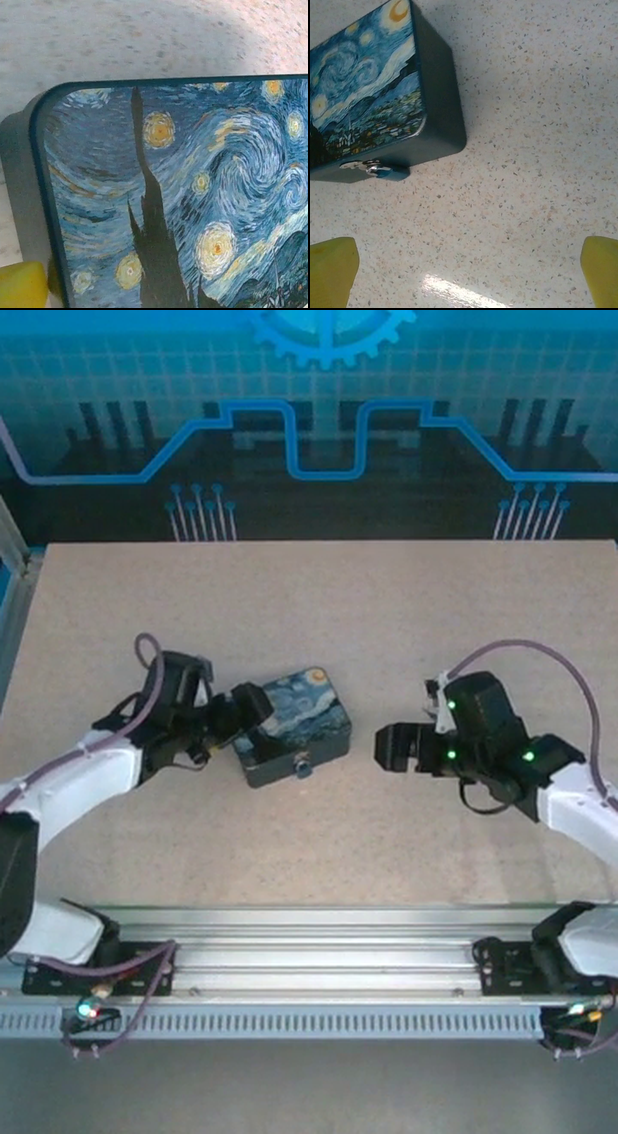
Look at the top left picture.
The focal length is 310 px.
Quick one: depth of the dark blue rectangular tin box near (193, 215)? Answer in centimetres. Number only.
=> 11.4
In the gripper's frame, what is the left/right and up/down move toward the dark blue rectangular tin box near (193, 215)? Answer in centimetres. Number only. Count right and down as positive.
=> (0.4, -0.5)
